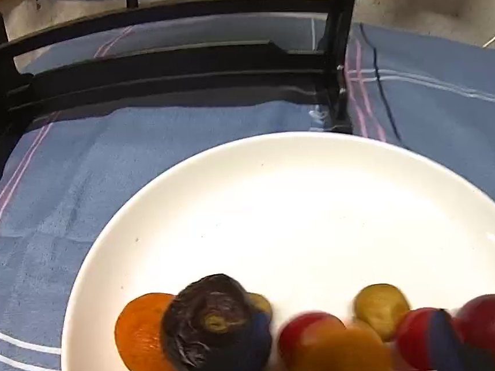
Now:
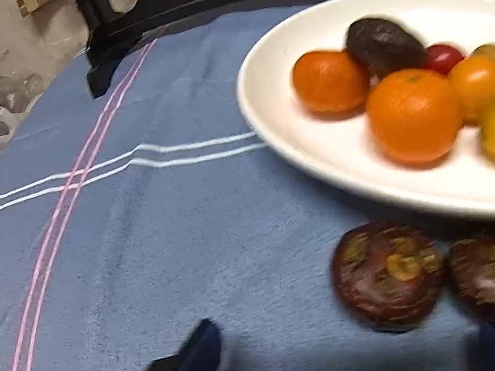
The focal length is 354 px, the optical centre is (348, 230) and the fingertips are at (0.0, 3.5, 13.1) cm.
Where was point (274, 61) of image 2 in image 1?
[117, 263]
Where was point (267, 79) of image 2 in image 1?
[103, 303]
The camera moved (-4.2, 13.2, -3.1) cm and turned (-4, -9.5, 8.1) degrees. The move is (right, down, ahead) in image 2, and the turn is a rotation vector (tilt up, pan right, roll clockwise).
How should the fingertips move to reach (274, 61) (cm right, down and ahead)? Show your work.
Same point in image 1: (117, 263)
Lens distortion: too large to triangulate
Estimated depth ≈ 21.2 cm
Right of the camera ≈ -4.9 cm
Down from the camera ≈ -11.2 cm
Offset = (right, down, depth) - fingertips = (-4.9, -11.2, 21.2) - (0.0, 3.5, 13.1) = (-4.9, -14.7, 8.1) cm
Between the fingers? no
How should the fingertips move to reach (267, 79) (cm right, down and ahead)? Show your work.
Same point in image 1: (103, 303)
Lens distortion: too large to triangulate
Estimated depth ≈ 19.9 cm
Right of the camera ≈ -5.0 cm
Down from the camera ≈ -9.2 cm
Offset = (right, down, depth) - fingertips = (-5.0, -9.2, 19.9) - (0.0, 3.5, 13.1) = (-5.0, -12.7, 6.8) cm
Between the fingers? no
